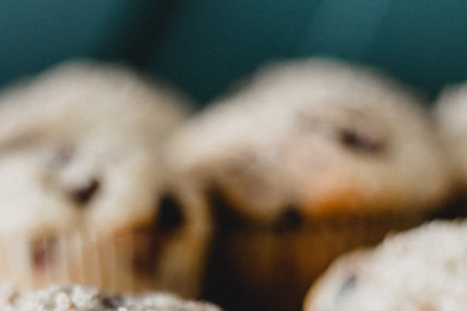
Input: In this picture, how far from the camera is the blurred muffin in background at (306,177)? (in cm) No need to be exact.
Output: About 42 cm
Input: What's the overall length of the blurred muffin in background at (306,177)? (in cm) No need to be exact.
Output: About 8 cm
